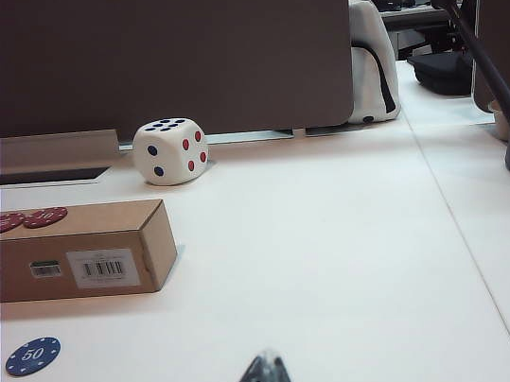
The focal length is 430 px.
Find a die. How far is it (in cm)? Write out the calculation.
Position in the image: (168, 147)
Edge pixels: (133, 151), (207, 151)
Size in the image = 207 - 133 = 74 px
Real size: about 10.6 cm
Depth = focal length * real size / size in the image = 430 * 10.6 / 74 = 61.6 cm
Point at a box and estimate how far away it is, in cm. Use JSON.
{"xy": [108, 249], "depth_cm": 38.7}
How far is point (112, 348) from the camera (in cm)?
34.2
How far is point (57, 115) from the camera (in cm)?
78.6
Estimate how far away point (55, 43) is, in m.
0.726
